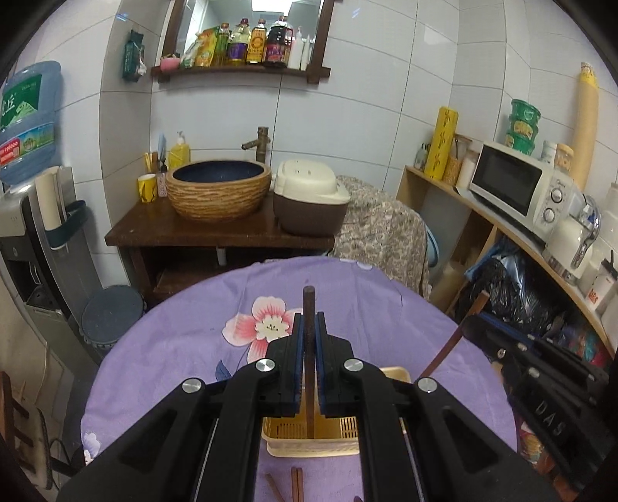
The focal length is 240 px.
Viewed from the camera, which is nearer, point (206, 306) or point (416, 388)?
point (416, 388)

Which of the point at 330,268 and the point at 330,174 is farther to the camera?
the point at 330,174

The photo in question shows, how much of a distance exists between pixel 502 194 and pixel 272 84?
3.386 ft

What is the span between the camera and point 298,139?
97.6 cm

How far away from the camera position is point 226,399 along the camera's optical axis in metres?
0.060

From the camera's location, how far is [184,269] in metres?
0.919

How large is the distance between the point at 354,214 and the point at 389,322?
0.458m

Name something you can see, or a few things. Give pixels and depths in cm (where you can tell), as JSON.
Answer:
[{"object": "microwave shelf", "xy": [479, 209], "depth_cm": 68.4}, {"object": "rice cooker", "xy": [309, 200], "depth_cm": 62.9}, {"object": "dark brown chopstick", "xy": [309, 301]}, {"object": "wooden washstand", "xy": [216, 231], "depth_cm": 68.1}, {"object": "purple flowered tablecloth", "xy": [174, 348], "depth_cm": 33.7}, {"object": "yellow slotted utensil basket", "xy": [309, 444], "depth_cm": 15.7}]

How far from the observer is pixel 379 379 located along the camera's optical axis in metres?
0.069

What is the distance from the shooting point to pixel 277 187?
2.152ft

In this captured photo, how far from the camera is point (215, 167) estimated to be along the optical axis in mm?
866

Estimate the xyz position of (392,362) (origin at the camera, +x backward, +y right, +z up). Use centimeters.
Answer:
(-38.2, 15.1, -18.6)

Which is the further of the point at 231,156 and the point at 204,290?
the point at 231,156

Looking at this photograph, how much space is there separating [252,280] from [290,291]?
0.084 metres

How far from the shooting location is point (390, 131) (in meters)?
1.009

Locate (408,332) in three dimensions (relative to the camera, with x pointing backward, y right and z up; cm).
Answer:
(-44.2, 20.4, -15.1)

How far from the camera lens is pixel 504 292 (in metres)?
0.545

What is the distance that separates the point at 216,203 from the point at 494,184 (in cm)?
100.8
